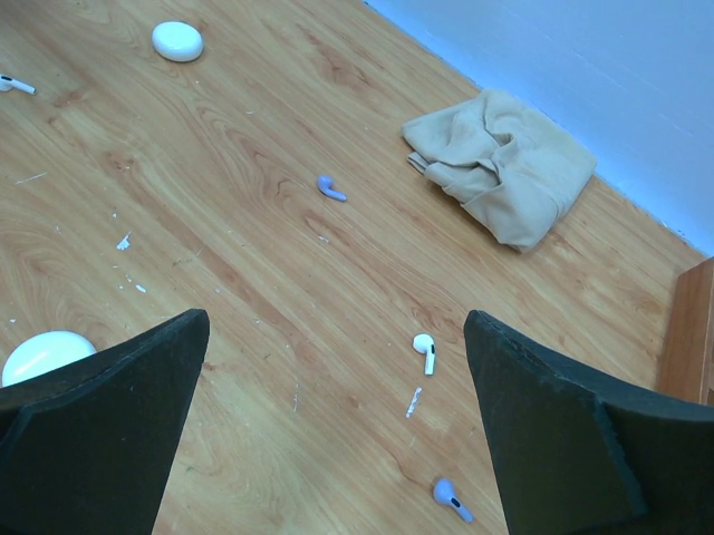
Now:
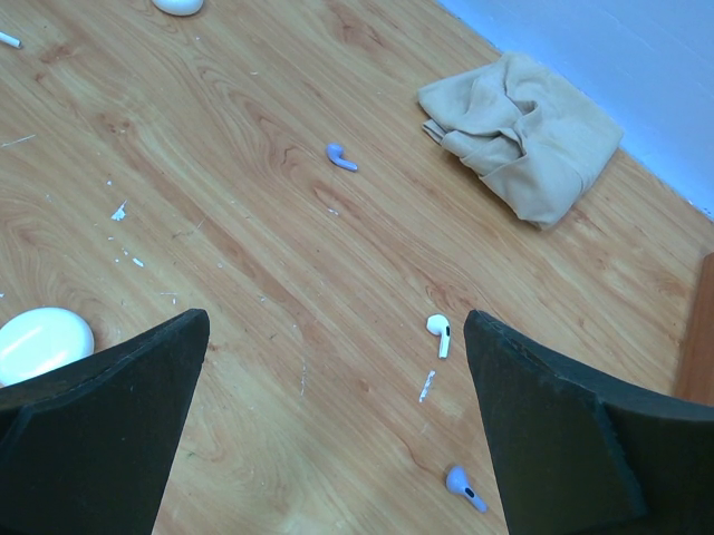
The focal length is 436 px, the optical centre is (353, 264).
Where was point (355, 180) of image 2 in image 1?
[344, 209]
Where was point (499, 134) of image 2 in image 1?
[477, 164]
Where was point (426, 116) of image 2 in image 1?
[411, 149]
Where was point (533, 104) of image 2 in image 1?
[510, 136]
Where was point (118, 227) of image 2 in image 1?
[123, 256]
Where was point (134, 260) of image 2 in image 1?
[137, 286]
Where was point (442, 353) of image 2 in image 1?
[428, 371]
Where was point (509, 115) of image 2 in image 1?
[487, 147]
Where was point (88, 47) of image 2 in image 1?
[97, 92]
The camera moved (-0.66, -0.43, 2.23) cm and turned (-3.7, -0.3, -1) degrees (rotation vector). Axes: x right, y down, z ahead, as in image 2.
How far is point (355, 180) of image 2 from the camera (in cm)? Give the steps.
Match in image 1: (344, 209)
Lens distortion: small
Without the rotation = (344, 209) rotated by (3.7, 0.3, 1) degrees = (347, 180)
Shift in x = 347 − 355 = -8 px, too small to triangulate
Estimated depth ≈ 38.4 cm
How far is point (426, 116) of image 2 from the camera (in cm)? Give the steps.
Match in image 1: (411, 149)
Lens distortion: small
Without the rotation = (411, 149) rotated by (3.7, 0.3, 1) degrees = (417, 119)
Shift in x = 417 − 426 = -9 px, too small to triangulate
Estimated depth ≈ 45.0 cm
